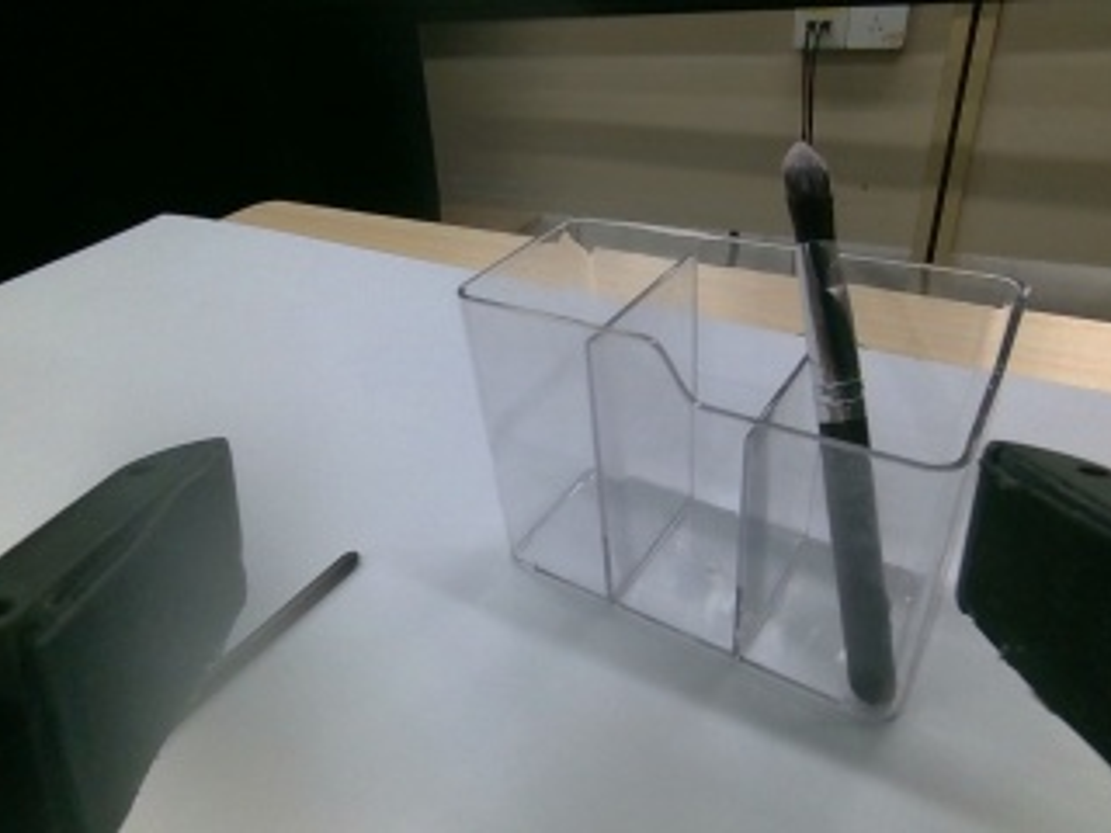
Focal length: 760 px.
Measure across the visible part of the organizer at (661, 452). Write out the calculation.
Actual size ~ 11.4 cm
Edge pixels: (649, 618), (758, 241)
Size in pixels = sqrt((758 - 649)**2 + (618 - 241)**2) = 392 px
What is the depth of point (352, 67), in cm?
118.1
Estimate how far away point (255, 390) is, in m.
0.38
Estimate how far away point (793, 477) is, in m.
0.17
